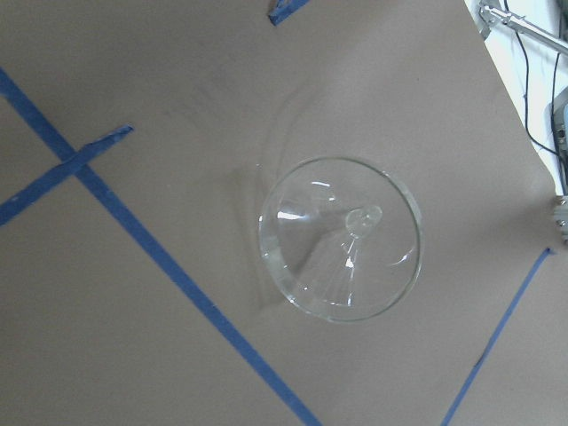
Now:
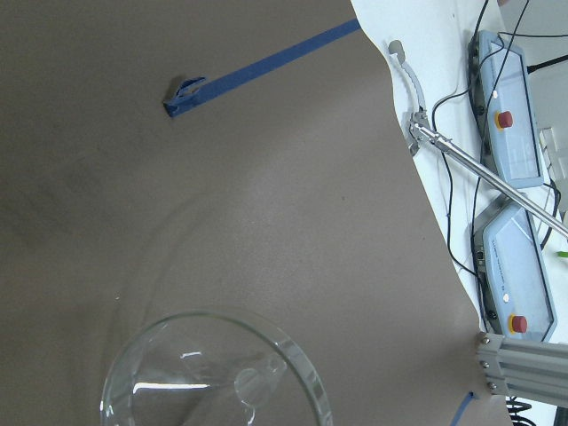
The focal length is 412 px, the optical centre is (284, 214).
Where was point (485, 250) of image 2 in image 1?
[565, 127]
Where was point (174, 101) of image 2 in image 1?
[275, 12]
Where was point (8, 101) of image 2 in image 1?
[169, 28]
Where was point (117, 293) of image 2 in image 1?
[257, 161]
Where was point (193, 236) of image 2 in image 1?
[302, 118]
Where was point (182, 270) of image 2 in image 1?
[297, 144]
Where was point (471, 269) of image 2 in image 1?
[552, 148]
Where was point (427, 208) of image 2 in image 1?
[499, 82]
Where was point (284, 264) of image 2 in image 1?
[372, 137]
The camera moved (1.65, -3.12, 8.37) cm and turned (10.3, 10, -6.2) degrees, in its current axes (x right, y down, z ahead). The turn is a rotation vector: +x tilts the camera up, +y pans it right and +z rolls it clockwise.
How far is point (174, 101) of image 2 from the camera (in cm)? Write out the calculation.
Match in image 1: (275, 12)
Lens distortion: small
Corrected for the turn = (275, 12) rotated by (-10.3, -10, 6.2) degrees = (222, 92)
Parallax in x = 222 - 174 = 48 px
Pixels from centre = 222 - 284 = -62 px
Depth = (focal length * move right - pixels from centre * move ahead) / parallax = (412 * 1.65 - (-62) * 8.37) / 48 = (679.8 - (-518.94)) / 48 = 1198.74 / 48 = 25.0 cm
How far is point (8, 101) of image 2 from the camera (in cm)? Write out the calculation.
Match in image 1: (169, 28)
Lens distortion: small
Corrected for the turn = (169, 28) rotated by (-10.3, -10, 6.2) degrees = (115, 88)
Parallax in x = 115 - 8 = 107 px
Pixels from centre = 115 - 284 = -169 px
Depth = (focal length * move right - pixels from centre * move ahead) / parallax = (412 * 1.65 - (-169) * 8.37) / 107 = (679.8 - (-1414.53)) / 107 = 2094.33 / 107 = 19.6 cm
